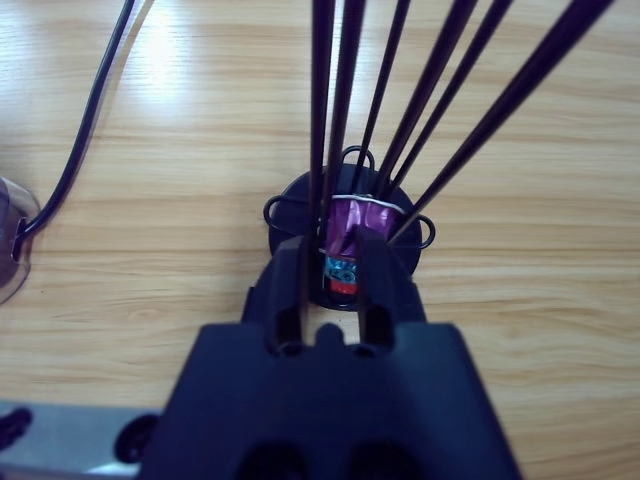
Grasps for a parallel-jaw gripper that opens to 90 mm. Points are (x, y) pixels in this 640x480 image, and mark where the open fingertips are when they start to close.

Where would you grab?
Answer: [[393, 136], [439, 162]]

